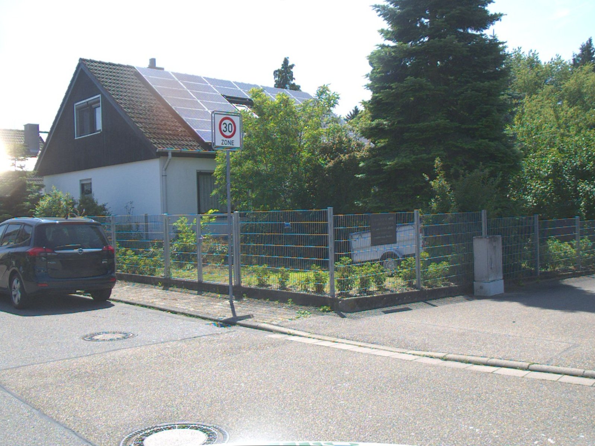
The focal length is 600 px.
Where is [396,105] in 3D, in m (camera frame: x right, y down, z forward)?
(2.77, -3.12, 16.78)

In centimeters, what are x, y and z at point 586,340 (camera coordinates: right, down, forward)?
(351, 136, 739)

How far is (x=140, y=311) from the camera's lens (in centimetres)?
1086

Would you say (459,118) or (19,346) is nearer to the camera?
(19,346)

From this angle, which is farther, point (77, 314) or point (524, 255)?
point (524, 255)

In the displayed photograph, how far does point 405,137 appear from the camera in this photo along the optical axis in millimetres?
16191

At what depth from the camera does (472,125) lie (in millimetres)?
15640

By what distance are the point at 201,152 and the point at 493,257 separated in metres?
10.8

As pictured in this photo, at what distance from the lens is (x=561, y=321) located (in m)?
8.90

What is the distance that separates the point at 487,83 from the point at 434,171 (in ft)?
8.06

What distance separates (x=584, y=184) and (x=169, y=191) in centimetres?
1309

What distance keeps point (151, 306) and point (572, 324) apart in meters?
7.10

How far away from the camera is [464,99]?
15552 mm

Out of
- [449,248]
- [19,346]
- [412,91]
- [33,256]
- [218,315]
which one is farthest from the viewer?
[412,91]

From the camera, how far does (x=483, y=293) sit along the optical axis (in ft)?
39.9

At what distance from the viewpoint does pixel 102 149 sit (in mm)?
21957

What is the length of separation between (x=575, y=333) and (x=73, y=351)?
644 centimetres

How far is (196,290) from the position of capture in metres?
12.8

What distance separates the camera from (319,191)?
18279 millimetres

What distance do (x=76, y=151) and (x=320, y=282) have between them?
16.3 meters

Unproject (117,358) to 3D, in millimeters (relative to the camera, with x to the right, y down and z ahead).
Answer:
(-2115, 1522, 7000)

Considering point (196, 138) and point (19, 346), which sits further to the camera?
point (196, 138)

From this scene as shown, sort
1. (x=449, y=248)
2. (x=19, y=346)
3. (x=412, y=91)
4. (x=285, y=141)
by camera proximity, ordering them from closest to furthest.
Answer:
(x=19, y=346), (x=449, y=248), (x=412, y=91), (x=285, y=141)
